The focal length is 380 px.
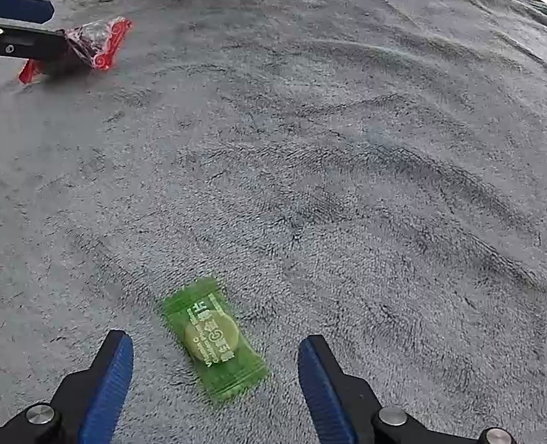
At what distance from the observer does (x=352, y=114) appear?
0.199 metres

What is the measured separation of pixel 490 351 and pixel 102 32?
0.286 metres

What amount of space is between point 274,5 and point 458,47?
0.138m

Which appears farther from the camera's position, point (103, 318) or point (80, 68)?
point (80, 68)

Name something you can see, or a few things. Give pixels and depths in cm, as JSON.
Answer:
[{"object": "green packet", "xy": [214, 340], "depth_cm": 14.0}]

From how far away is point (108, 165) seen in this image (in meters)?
0.186

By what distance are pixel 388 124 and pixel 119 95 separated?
6.20 inches

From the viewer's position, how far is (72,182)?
182mm

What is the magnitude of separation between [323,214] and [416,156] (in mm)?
61

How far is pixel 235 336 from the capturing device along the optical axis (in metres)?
0.142

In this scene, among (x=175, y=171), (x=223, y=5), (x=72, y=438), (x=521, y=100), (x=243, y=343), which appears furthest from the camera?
(x=223, y=5)

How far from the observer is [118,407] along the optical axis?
8.8cm

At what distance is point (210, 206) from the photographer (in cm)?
17.3

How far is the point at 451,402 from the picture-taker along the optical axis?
0.426 ft

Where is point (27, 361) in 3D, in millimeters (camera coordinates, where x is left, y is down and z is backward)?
(108, 62, -136)

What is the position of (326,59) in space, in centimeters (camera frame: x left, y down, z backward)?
(-3.5, -10.1, -22.3)

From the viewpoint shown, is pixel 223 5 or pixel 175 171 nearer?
pixel 175 171

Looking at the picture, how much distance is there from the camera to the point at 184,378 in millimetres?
136
